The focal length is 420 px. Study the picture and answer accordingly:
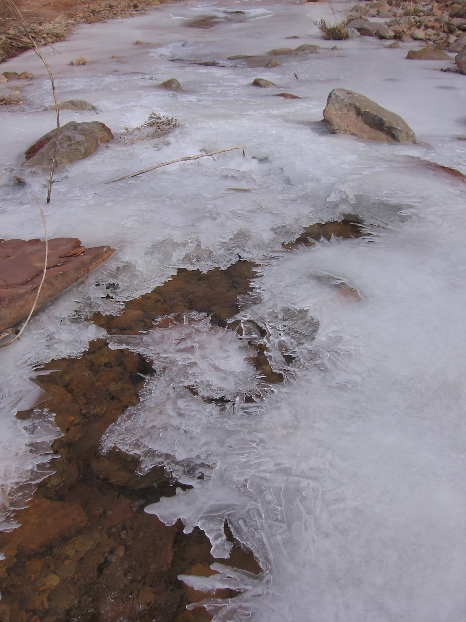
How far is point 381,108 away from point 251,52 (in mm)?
4036

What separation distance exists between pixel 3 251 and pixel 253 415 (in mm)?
1406

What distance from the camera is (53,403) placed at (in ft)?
4.80

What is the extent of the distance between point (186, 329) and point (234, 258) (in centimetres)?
60

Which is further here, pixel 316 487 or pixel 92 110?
pixel 92 110

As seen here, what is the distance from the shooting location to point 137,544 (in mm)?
1119

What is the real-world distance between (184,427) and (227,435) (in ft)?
0.49

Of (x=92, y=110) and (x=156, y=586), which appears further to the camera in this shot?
(x=92, y=110)

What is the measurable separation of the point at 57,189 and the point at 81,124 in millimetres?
871

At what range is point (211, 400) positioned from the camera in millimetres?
1472

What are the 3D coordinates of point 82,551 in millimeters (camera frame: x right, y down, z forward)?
(-398, 635, 1102)

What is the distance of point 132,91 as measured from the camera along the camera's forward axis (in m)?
4.53

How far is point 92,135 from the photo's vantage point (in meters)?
3.12

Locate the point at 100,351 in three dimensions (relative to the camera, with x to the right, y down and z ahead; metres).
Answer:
(-0.53, 0.16, 1.67)

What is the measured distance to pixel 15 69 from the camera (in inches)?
225

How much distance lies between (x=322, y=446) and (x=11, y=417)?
3.35 feet

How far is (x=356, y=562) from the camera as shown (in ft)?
3.41

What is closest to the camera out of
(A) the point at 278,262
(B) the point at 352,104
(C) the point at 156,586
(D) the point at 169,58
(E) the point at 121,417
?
(C) the point at 156,586

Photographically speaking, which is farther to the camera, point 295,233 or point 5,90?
point 5,90

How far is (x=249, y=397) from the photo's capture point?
4.85 feet

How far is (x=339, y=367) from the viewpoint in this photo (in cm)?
156

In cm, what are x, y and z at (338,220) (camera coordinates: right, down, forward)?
(63, -54, 250)

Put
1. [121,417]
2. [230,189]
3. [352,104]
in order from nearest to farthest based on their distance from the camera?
[121,417]
[230,189]
[352,104]
